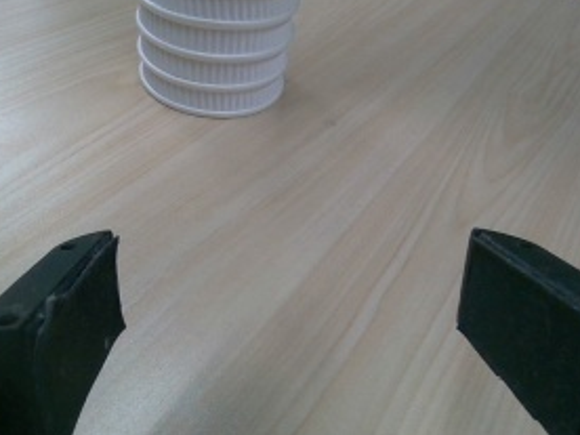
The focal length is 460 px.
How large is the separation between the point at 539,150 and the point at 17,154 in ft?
0.851

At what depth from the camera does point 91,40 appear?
0.849 ft

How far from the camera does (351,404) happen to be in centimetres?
14.0

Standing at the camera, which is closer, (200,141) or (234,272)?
(234,272)

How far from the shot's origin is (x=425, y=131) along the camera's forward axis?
0.251 meters

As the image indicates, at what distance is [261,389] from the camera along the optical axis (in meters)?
0.138

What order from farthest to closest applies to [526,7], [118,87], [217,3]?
1. [526,7]
2. [118,87]
3. [217,3]

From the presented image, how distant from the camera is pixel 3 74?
0.222 m

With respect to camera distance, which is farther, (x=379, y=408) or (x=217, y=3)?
(x=217, y=3)

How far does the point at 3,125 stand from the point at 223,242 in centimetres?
12.0

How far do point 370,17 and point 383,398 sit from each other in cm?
28.5

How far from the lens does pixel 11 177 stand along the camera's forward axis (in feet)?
0.580

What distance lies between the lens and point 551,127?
0.909 ft

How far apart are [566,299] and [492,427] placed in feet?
0.296

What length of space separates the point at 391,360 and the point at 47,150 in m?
0.164

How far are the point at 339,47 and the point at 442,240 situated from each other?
16.4 cm

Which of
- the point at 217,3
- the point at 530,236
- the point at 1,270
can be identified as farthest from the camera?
the point at 530,236

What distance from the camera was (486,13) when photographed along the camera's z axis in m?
0.384

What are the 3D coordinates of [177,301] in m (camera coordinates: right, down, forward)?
(-0.039, 0.029, 0.153)

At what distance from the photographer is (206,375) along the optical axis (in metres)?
0.138

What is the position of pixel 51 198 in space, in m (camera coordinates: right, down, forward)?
(-0.095, -0.008, 0.173)

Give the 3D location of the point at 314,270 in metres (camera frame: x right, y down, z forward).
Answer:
(0.008, 0.020, 0.173)
